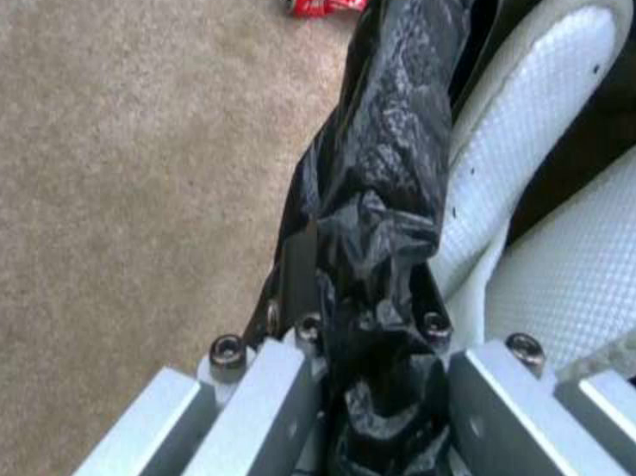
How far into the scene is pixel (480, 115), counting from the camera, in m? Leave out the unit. 0.163
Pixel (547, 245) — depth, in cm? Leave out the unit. 18.7
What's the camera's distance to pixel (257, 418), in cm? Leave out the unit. 7.7
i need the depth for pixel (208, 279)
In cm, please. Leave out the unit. 38.0
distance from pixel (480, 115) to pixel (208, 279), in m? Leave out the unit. 0.278
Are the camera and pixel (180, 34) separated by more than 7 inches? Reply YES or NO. YES.
